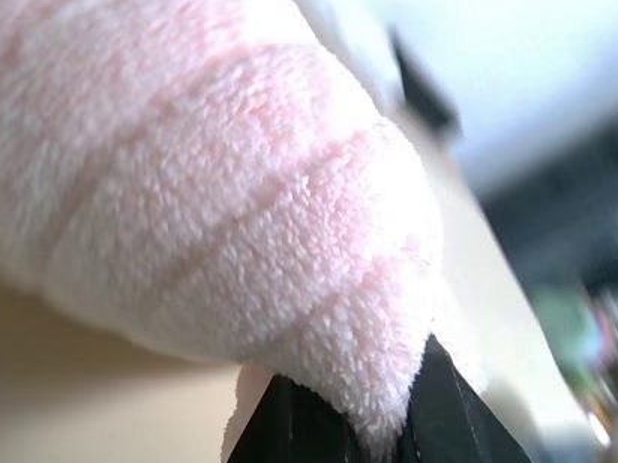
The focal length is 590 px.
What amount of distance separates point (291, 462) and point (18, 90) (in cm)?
5.0

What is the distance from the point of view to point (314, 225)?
0.211 ft

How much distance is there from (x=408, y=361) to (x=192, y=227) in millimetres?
28

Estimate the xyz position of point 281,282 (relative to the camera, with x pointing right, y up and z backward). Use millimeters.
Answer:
(-3, -6, -63)

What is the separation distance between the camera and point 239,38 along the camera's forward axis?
73 millimetres

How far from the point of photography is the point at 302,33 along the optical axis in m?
0.082

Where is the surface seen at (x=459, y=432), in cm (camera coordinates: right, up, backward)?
(1.7, -2.2, -6.3)

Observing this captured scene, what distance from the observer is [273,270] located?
2.48 inches

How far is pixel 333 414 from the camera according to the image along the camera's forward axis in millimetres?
63

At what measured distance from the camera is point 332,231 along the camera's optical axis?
0.064m

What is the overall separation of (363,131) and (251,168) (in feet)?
0.050

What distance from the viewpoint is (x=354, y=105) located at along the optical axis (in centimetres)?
7.4

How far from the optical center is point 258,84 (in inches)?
2.75

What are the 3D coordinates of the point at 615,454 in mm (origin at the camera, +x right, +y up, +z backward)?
(190, -138, -352)

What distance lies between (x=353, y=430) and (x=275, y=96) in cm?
3.9

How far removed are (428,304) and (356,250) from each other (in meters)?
0.012

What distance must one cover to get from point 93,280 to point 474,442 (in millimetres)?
46

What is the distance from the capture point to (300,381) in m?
0.064
